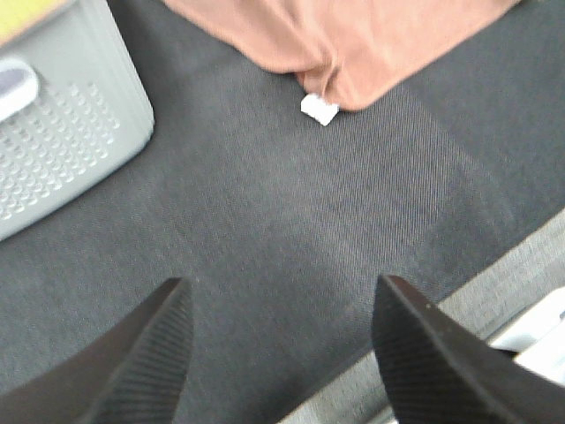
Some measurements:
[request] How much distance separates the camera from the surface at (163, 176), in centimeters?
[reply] 37.5 centimeters
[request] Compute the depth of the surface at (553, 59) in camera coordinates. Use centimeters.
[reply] 41.9 centimeters
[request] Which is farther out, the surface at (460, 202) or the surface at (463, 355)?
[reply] the surface at (460, 202)
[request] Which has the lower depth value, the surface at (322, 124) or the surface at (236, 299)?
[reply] the surface at (236, 299)
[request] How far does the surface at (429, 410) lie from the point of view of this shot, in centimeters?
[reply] 8.4 centimeters
